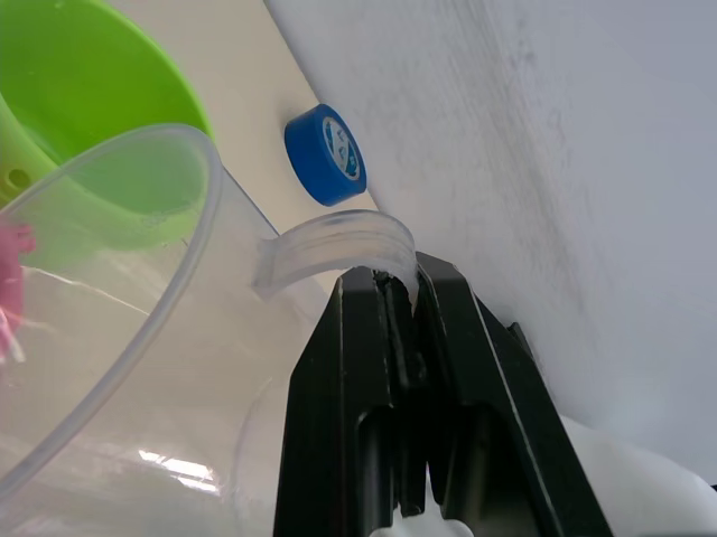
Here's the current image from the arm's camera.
Depth to point (593,302), please. (in mm) 780
which one closer to camera, point (250,18) or point (455,130)? point (250,18)
What's the camera depth reading for point (612,256) (mm)? 727
Distance from point (503,233) to point (612,256) (mm)? 185
